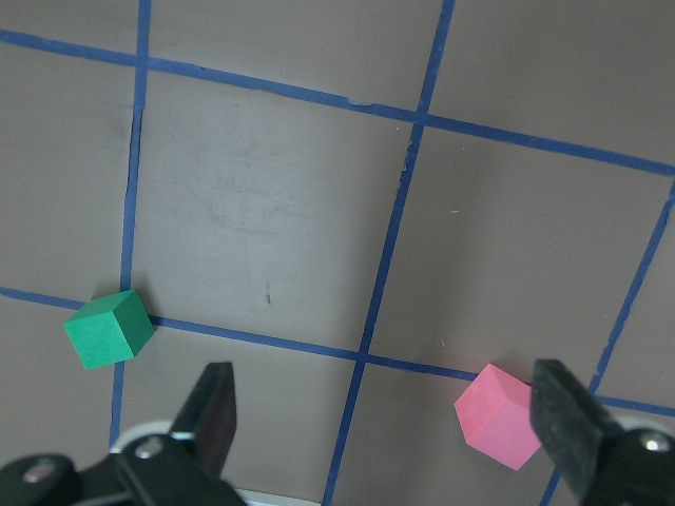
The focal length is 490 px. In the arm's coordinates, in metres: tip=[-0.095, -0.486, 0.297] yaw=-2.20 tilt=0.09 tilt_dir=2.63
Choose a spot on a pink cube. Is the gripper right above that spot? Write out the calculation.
Pink cube: pixel (493, 408)
Spot straight below the gripper: (362, 198)
Offset right in the picture ≈ 0.117 m
Offset up in the picture ≈ -0.187 m
Picture right, in the arm's axes = (cos(yaw), sin(yaw)) = (cos(-2.20), sin(-2.20)) = (-0.589, -0.808)
Picture up, in the arm's axes = (-sin(yaw), cos(yaw)) = (0.808, -0.589)
Move = offset right × picture right + offset up × picture up = 0.117 × (-0.589, -0.808) + (-0.187) × (0.808, -0.589) = (-0.220, 0.016) m
Goal = tip + move = (-0.095, -0.486) + (-0.220, 0.016) = (-0.315, -0.470) m
Length of the move = √((-0.220)² + 0.016²) = 0.221 m
Lined up (within 0.02 m)? 0.221 ≥ 0.02, so no
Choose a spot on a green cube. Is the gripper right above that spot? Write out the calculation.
Green cube: pixel (109, 331)
Spot straight below the gripper: (362, 198)
Offset right in the picture ≈ -0.226 m
Offset up in the picture ≈ -0.106 m
Picture right, in the arm's axes = (cos(yaw), sin(yaw)) = (cos(-2.20), sin(-2.20)) = (-0.589, -0.808)
Picture up, in the arm's axes = (-sin(yaw), cos(yaw)) = (0.808, -0.589)
Move = offset right × picture right + offset up × picture up = -0.226 × (-0.589, -0.808) + (-0.106) × (0.808, -0.589) = (0.047, 0.245) m
Goal = tip + move = (-0.095, -0.486) + (0.047, 0.245) = (-0.048, -0.241) m
Length of the move = √(0.047² + 0.245²) = 0.249 m
Lined up (within 0.02 m)? 0.249 ≥ 0.02, so no
